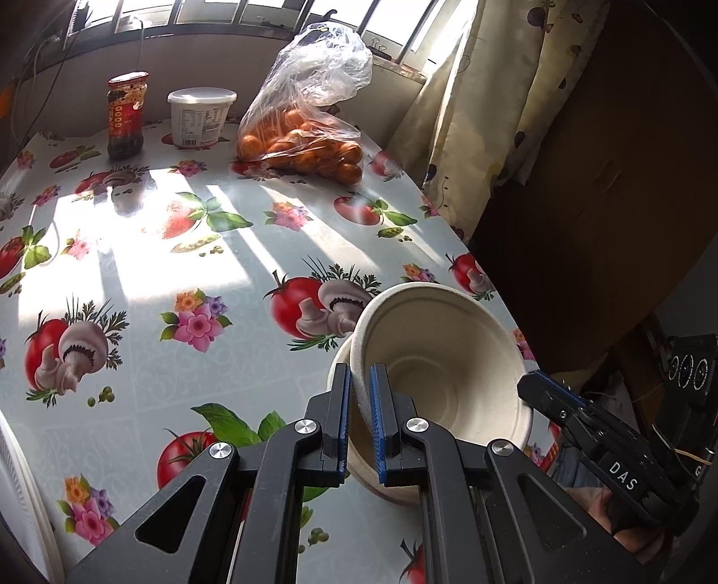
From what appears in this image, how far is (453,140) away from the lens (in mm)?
475

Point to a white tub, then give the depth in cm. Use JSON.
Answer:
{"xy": [201, 117], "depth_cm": 29.9}

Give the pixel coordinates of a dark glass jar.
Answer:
(126,121)

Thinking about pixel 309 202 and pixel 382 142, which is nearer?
pixel 309 202

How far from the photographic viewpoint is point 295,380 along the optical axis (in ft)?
0.65

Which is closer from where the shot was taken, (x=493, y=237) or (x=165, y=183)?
(x=165, y=183)

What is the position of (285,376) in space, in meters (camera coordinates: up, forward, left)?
(-0.056, 0.197, 0.054)

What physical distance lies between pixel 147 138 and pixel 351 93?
37.3cm

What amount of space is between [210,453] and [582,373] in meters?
1.14

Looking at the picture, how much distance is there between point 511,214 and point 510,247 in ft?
0.41

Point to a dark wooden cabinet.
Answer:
(606, 180)

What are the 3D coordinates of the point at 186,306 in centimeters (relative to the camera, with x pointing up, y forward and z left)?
(-0.4, 19.5, 14.0)

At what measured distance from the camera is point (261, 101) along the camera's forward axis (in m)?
0.30

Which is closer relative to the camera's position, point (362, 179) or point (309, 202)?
point (309, 202)

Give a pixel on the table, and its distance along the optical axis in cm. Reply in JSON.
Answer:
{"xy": [202, 270], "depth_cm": 22.1}

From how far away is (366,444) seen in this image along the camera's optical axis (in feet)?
0.40

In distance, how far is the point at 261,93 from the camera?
0.30 m

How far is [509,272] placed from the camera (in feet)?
3.06

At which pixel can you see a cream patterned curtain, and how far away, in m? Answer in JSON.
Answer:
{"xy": [485, 112], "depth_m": 0.421}

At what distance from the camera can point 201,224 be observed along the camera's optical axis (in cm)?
25.2

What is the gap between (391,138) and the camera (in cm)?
66.8

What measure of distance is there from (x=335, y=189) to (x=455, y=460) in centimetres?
39.5
